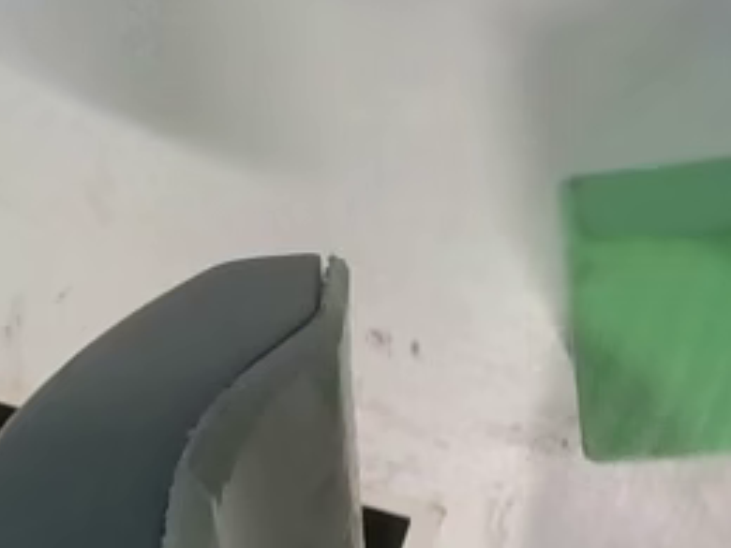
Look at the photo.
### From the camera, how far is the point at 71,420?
9.1 cm

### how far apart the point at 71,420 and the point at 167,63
13.3 cm

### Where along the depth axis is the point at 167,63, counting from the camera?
21.2 cm

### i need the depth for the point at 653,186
19.7 cm

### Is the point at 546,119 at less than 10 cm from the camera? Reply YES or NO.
NO

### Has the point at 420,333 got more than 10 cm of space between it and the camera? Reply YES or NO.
YES

